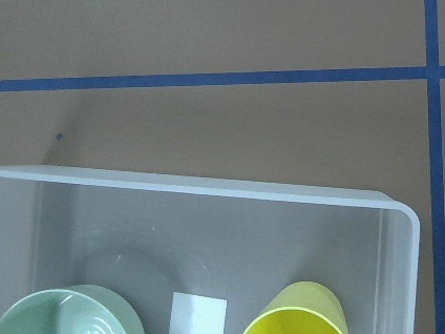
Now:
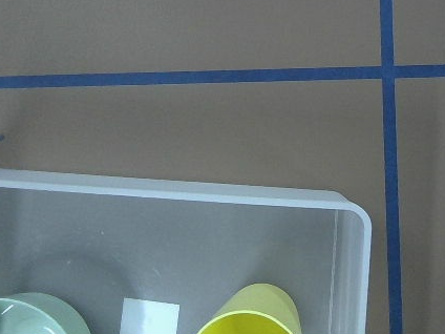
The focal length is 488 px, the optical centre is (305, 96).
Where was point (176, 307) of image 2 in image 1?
[224, 302]
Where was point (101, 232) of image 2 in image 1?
[152, 228]
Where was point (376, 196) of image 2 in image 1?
[422, 196]
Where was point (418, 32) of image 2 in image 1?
out of view
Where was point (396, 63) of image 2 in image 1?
[441, 63]
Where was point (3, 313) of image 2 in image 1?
[61, 303]
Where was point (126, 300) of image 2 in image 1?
[176, 295]
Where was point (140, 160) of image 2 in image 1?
[189, 158]
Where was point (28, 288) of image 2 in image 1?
[84, 280]
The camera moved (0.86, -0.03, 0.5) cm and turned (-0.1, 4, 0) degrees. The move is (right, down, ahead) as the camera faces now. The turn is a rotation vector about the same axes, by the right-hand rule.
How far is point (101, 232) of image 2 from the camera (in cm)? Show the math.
Match in image 1: (152, 228)
Lens distortion: small
With the camera's turn undone = (152, 228) rotated by (0.1, -4, 0) degrees = (114, 230)
Parallax in x = 114 - 101 = 13 px
Pixels from centre = 114 - 305 = -191 px
Depth = (focal length · move right - pixels from centre · move ahead) / parallax = (488 · 0.86 - (-191) · 0.5) / 13 = (419.68 - (-95.5)) / 13 = 515.18 / 13 = 39.6 cm
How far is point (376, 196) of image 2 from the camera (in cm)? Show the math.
Match in image 1: (422, 196)
Lens distortion: small
With the camera's turn undone = (422, 196) rotated by (0.1, -4, 0) degrees = (386, 194)
Parallax in x = 386 - 376 = 10 px
Pixels from centre = 386 - 305 = 81 px
Depth = (focal length · move right - pixels from centre · move ahead) / parallax = (488 · 0.86 - 81 · 0.5) / 10 = (419.68 - 40.5) / 10 = 379.18 / 10 = 37.9 cm
